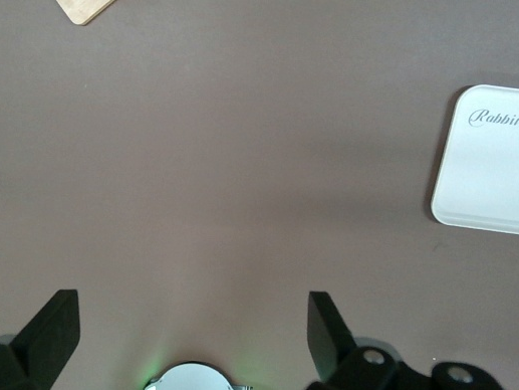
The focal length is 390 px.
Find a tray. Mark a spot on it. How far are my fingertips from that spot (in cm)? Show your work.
Where the fingertips would meet: at (193, 312), depth ≈ 16.4 cm
Tray: at (491, 161), depth ≈ 59.6 cm
Ahead = object depth - fingertip depth = 59.6 - 16.4 = 43.2 cm
Right of the fingertips ≈ 43.3 cm
Down from the fingertips ≈ -6.8 cm
Straight-line distance = √(ahead² + right² + down²) = √(43.2² + 43.3² + (-6.8)²) = 61.5 cm
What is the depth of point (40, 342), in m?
0.119
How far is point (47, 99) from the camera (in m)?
0.624
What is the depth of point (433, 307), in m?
0.656
